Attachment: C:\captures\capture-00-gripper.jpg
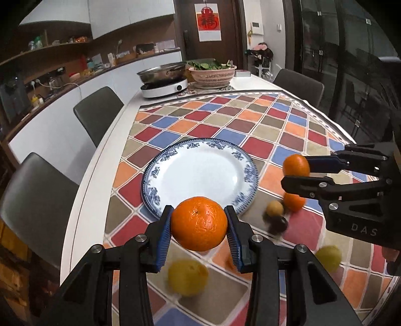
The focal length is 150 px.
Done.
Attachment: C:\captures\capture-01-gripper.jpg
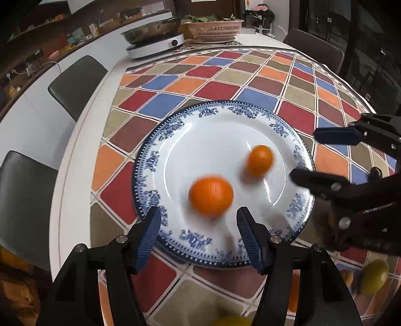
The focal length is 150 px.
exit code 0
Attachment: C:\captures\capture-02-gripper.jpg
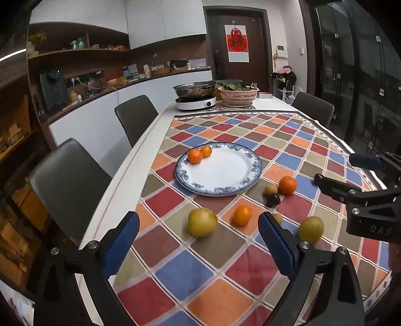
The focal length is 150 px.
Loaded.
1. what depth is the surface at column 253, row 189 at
Roughly 315 mm
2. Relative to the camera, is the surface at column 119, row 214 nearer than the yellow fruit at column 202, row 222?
No
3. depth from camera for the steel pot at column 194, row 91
Roughly 761 mm
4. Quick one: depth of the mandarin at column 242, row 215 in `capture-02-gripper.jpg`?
Roughly 242 mm
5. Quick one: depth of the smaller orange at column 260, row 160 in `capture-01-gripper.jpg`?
Roughly 144 mm
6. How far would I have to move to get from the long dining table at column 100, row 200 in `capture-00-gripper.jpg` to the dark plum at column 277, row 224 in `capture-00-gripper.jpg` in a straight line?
Roughly 329 mm
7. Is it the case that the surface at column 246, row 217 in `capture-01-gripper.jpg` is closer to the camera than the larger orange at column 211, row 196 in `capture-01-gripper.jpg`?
Yes
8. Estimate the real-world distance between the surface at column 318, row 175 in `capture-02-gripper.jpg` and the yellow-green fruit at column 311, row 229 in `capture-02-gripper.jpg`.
Roughly 170 mm
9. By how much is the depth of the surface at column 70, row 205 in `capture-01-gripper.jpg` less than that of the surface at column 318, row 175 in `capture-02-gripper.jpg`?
106 mm
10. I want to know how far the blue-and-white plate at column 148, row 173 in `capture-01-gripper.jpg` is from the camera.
Roughly 173 mm
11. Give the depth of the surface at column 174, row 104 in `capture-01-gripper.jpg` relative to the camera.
Roughly 251 mm
